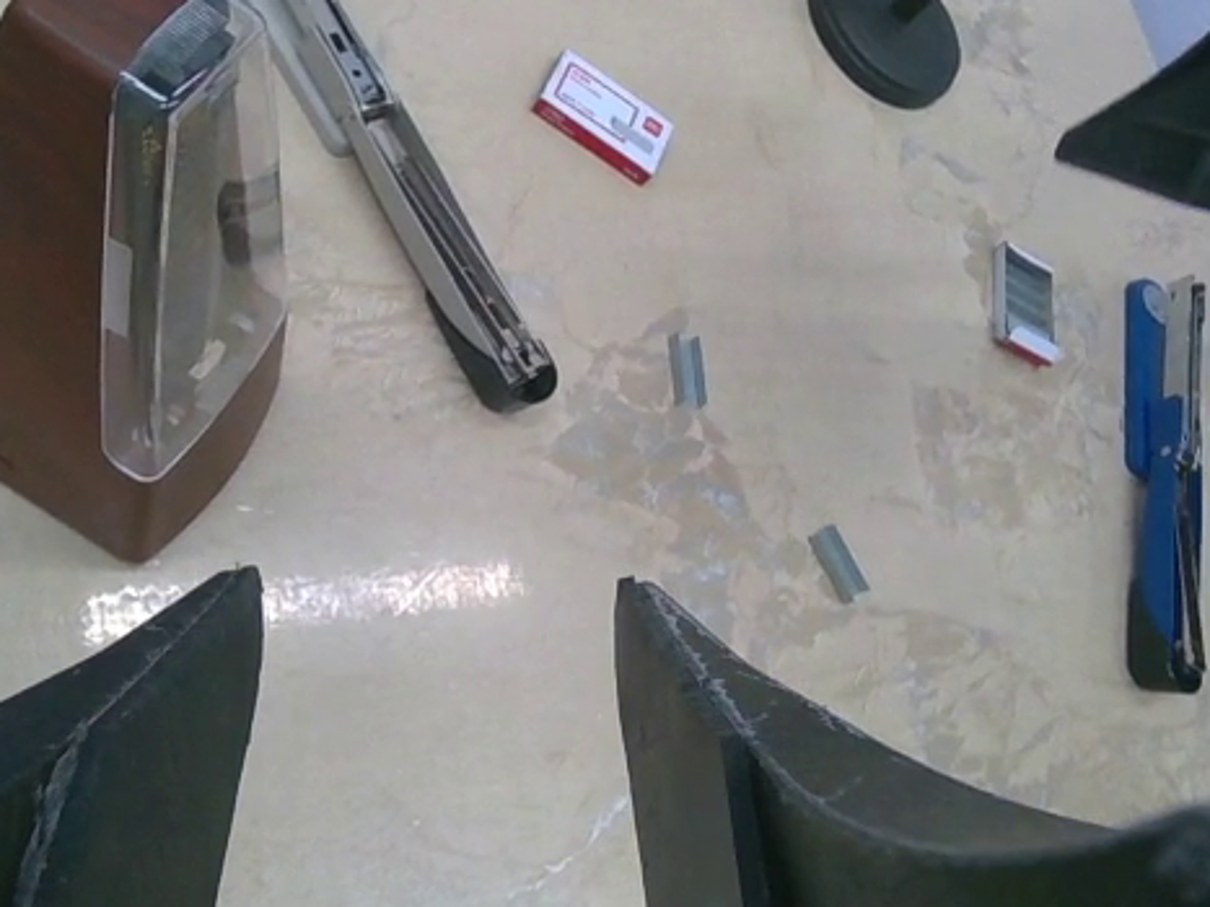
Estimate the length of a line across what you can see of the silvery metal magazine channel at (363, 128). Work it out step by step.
Physical size ≈ 3.7 cm
Opposite edges: (329, 148), (403, 106)
Size in the image = sqrt((403 - 329)^2 + (148 - 106)^2) = 85 px
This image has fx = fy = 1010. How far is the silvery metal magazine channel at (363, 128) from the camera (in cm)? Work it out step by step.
Depth = focal length * physical size / size in the image = 1010 * 3.7 / 85 = 44.0 cm
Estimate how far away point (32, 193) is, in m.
0.213
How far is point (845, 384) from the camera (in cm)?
52.8
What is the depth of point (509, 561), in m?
0.412
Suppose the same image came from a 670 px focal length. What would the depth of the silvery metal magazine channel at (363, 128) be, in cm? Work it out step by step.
Depth = focal length * physical size / size in the image = 670 * 3.7 / 85 = 29.2 cm
